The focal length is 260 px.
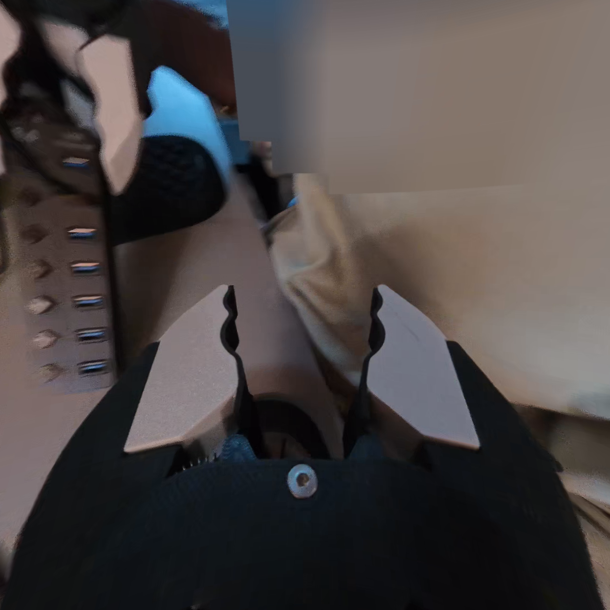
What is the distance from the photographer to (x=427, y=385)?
7.3cm

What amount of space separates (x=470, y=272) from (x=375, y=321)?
79 mm

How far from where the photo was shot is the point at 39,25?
0.533ft

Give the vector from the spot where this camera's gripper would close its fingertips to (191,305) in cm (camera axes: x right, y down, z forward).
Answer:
(-10.0, 1.0, 8.3)

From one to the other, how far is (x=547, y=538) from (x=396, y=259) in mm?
144

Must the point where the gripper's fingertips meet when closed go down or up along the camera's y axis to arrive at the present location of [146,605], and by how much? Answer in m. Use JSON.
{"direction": "down", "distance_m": 0.053}

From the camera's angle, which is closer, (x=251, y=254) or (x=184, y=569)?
(x=184, y=569)

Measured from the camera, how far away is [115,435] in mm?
61

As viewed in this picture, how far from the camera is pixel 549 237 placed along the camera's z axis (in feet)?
0.38

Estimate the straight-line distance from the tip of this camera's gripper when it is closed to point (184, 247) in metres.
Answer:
0.17

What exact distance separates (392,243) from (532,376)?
10.5 cm

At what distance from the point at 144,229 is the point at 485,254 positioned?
276 millimetres

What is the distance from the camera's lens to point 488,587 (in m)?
0.04

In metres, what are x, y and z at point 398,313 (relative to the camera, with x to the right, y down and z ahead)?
(0.037, 0.003, 0.103)

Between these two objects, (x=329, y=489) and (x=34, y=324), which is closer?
(x=329, y=489)

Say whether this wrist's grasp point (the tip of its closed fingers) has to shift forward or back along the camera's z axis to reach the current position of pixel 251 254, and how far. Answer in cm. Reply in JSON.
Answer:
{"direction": "forward", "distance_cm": 11.0}

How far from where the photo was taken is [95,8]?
158 millimetres

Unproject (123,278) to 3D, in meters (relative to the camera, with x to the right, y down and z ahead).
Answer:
(-0.165, -0.024, 0.232)

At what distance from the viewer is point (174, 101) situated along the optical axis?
13.51 inches

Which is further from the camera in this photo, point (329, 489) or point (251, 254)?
point (251, 254)

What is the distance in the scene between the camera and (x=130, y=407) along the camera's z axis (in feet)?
0.22

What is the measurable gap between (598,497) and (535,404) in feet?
0.18

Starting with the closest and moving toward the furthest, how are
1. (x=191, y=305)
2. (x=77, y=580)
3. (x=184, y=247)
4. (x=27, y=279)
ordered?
1. (x=77, y=580)
2. (x=27, y=279)
3. (x=191, y=305)
4. (x=184, y=247)

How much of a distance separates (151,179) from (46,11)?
11.3cm

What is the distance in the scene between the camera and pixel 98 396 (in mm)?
191

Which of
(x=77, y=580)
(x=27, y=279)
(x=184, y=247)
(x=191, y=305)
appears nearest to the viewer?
(x=77, y=580)

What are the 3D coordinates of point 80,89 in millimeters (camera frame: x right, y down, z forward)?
(-175, -167, 199)
